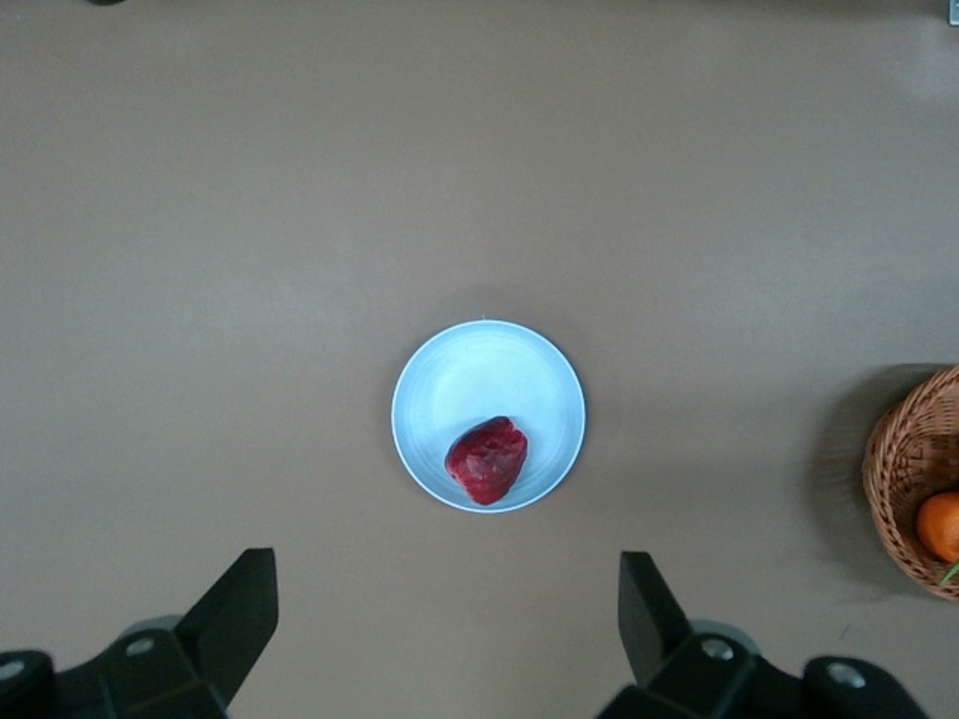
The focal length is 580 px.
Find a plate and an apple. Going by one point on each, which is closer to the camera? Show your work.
Plate: at (480, 375), depth ≈ 61.6 cm
Apple: at (486, 460), depth ≈ 54.2 cm
Comparison: 54.2 < 61.6
Closer to the camera: apple
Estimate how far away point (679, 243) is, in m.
0.61
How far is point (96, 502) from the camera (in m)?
0.63
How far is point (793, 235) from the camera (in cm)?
61.3
